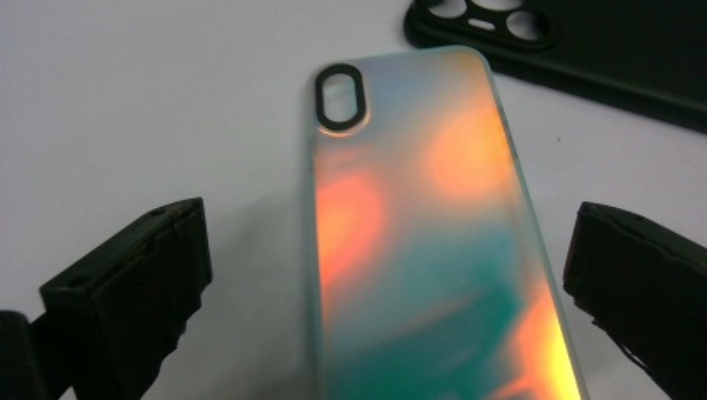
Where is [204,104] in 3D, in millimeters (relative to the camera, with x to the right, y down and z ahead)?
(-65, -42, 157)

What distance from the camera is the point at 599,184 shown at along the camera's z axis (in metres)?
0.133

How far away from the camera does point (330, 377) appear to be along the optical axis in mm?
92

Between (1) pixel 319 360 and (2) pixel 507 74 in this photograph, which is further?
(2) pixel 507 74

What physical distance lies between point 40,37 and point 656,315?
0.260 m

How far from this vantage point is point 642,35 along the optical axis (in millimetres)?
147

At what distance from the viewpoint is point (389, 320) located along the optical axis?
95mm

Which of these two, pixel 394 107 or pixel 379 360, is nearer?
pixel 379 360

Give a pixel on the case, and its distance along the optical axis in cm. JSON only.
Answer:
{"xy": [426, 250], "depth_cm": 10.1}

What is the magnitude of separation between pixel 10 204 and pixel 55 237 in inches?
1.07

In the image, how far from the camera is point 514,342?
91 mm

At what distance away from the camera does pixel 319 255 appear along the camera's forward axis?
11.2 centimetres

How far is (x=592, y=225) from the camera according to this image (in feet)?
0.257

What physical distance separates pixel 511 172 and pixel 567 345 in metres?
0.060

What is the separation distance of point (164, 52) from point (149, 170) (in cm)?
6.4

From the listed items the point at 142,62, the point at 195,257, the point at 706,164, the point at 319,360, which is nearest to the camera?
the point at 195,257

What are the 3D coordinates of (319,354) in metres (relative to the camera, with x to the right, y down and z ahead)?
(-0.010, 0.046, 0.108)

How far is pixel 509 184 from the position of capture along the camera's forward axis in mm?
120
